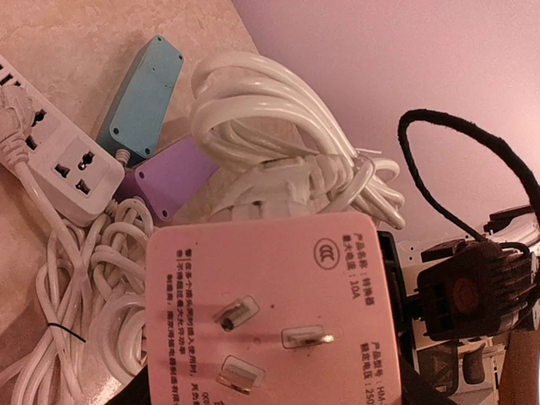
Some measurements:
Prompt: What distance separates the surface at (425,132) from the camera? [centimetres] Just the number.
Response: 61.9

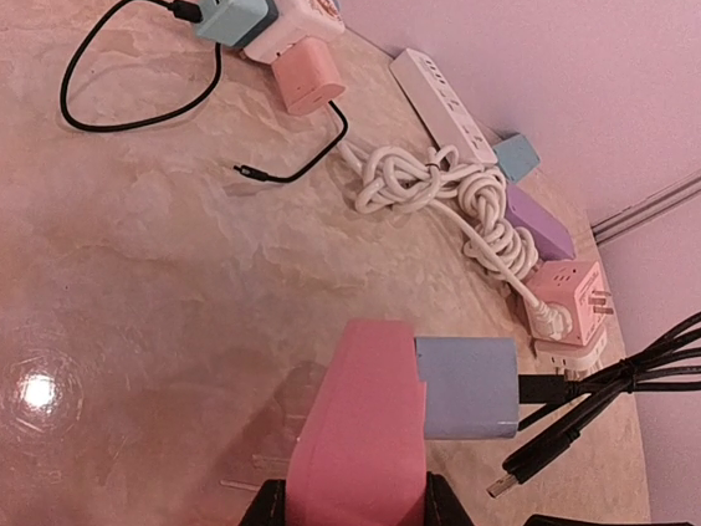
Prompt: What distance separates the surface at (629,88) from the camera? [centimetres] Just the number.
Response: 49.4

